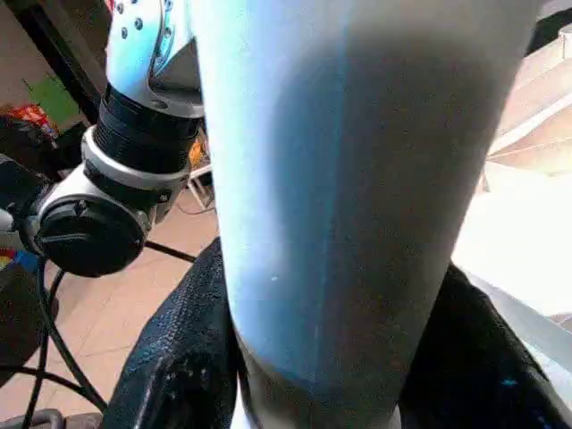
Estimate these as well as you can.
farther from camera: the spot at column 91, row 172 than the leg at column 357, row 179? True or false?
true

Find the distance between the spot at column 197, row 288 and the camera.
~75 mm

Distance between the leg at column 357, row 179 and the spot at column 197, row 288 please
~47 mm

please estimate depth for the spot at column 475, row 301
~75 mm

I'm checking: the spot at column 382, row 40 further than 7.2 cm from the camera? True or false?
false

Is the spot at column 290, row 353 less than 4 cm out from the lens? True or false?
false

